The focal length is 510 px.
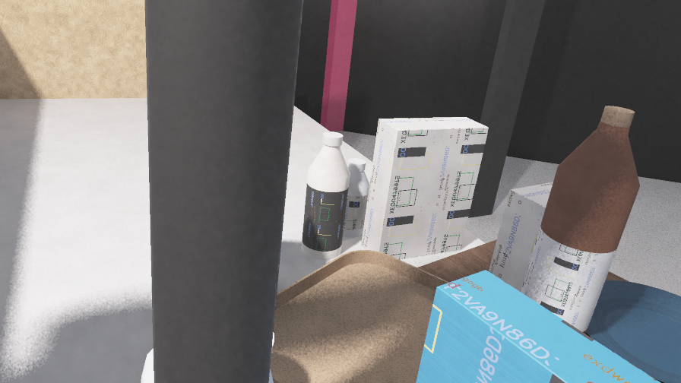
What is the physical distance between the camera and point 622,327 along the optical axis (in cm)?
70.7

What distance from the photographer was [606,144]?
1.807ft

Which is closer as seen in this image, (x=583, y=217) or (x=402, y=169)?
(x=583, y=217)

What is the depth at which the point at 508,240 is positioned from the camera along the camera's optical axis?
711mm

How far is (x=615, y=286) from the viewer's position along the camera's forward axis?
30.72 inches

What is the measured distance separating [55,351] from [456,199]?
1.946ft

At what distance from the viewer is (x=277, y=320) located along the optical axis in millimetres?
644

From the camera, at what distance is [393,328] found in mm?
653

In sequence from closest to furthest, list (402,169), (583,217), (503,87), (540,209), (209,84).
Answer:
(209,84) → (583,217) → (540,209) → (402,169) → (503,87)

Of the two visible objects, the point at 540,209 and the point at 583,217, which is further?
the point at 540,209

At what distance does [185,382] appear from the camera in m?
0.305

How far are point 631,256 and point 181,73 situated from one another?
2.539 meters

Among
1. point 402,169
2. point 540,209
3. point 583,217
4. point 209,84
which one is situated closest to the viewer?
point 209,84

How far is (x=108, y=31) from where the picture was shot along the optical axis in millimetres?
1445

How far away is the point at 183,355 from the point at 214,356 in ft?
0.060

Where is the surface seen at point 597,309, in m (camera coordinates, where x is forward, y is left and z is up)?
(0.733, -0.373, -0.171)

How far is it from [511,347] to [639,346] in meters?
0.451

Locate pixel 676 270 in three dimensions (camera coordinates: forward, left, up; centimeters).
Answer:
(223.3, -148.2, -35.1)

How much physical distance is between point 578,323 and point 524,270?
101 millimetres

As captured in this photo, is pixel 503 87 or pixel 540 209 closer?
pixel 540 209

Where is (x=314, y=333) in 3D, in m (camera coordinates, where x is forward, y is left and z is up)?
(0.627, 0.033, -0.177)

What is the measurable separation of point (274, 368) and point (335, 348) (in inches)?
3.13

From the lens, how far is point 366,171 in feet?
3.873
